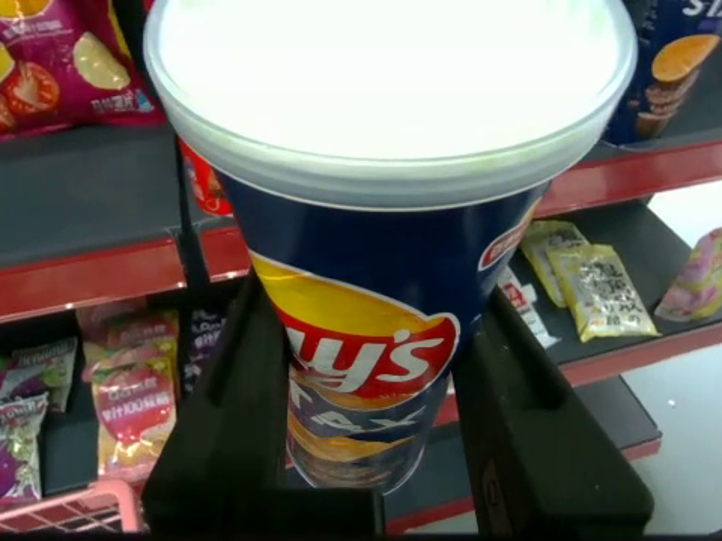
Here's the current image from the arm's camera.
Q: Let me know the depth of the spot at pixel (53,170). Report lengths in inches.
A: 16.1 inches.
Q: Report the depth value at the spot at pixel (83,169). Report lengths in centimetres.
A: 41.0 centimetres.
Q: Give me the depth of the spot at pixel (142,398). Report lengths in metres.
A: 0.661 metres.
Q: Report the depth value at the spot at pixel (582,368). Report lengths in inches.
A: 31.5 inches.
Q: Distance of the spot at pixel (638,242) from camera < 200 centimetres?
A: Yes.
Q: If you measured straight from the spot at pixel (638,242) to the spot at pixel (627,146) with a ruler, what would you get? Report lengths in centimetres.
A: 60.6 centimetres.
